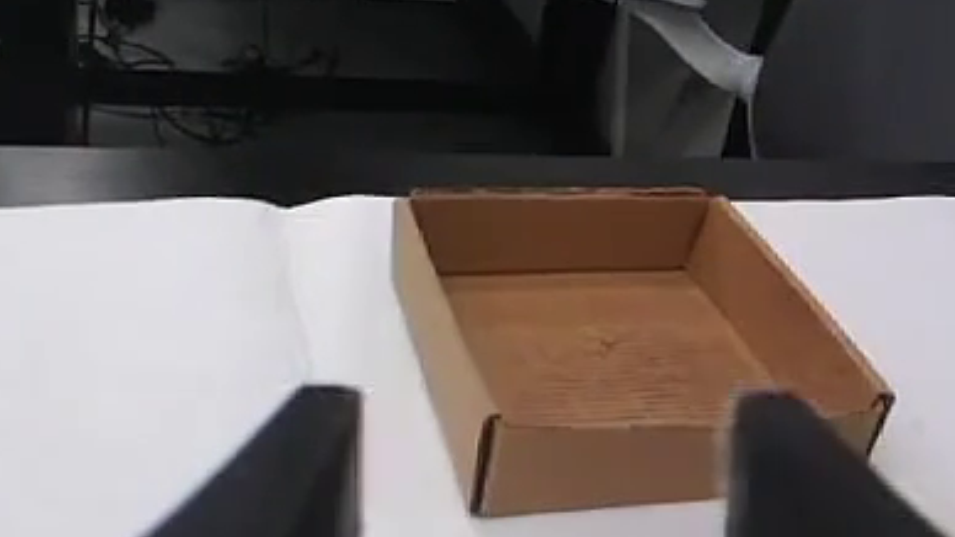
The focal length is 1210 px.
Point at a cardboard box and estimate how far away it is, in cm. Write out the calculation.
Position in the image: (594, 326)
Edges: (420, 357), (835, 325)
Apparent size = sqrt((835 - 420)^2 + (357 - 325)^2) = 416 px
Physical size ≈ 16.2 cm
Distance = focal length * physical size / apparent size = 1210 * 16.2 / 416 = 47.1 cm
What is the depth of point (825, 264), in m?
0.607
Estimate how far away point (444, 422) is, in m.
0.436
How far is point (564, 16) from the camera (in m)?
2.418
